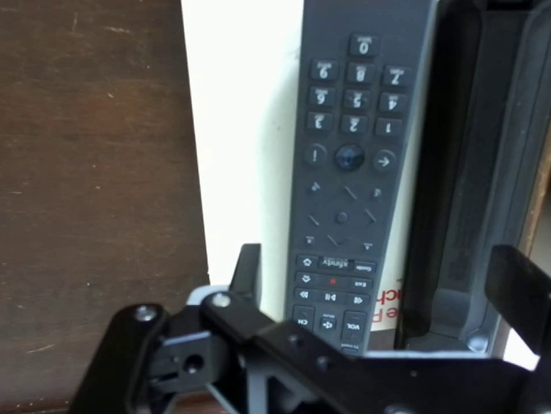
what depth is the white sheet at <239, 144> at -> The camera is 7.5 inches from the white sheet at <239, 144>.
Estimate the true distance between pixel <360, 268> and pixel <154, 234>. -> Best guess: 3.9 inches.
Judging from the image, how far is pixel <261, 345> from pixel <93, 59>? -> Around 5.6 inches, point to point.
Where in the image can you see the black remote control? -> <348, 218>
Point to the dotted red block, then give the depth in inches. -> No dotted red block in view, so I can't say.
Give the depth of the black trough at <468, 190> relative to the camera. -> 6.8 inches from the camera.
